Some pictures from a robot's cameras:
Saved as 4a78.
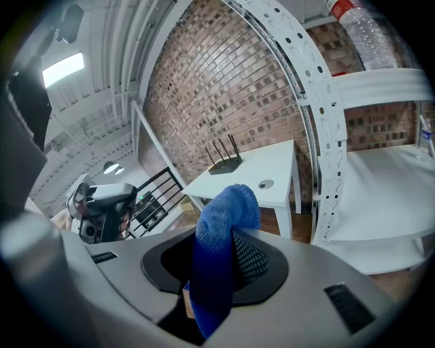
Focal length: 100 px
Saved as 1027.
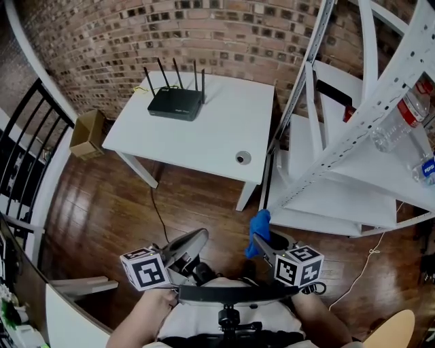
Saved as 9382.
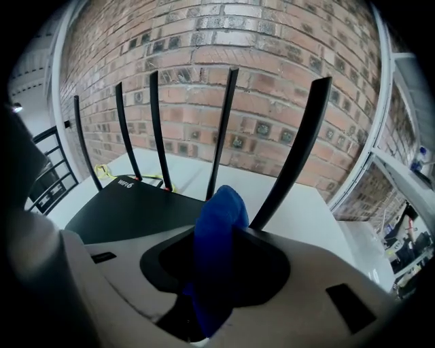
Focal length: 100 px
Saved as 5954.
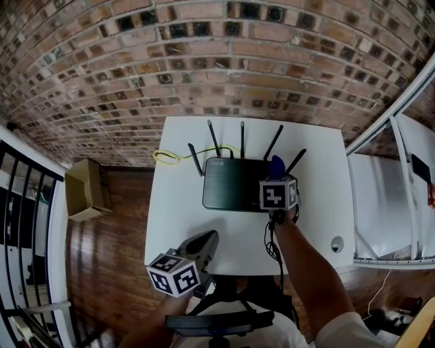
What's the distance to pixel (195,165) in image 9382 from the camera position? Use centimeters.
~34.6 cm.
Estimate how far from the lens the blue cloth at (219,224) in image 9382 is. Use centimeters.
~8.7 cm.
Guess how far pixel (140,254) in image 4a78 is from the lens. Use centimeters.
~4.4 cm.
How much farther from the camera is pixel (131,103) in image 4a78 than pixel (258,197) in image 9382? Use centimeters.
126.1 cm.
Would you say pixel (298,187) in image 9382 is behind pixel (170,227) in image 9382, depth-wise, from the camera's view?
Yep.
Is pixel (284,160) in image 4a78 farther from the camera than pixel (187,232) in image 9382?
Yep.
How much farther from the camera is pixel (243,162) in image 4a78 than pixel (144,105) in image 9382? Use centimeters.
46.2 cm.
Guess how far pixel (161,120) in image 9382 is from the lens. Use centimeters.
~32.5 cm.
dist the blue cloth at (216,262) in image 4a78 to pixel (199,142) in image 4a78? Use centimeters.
~134.9 cm.
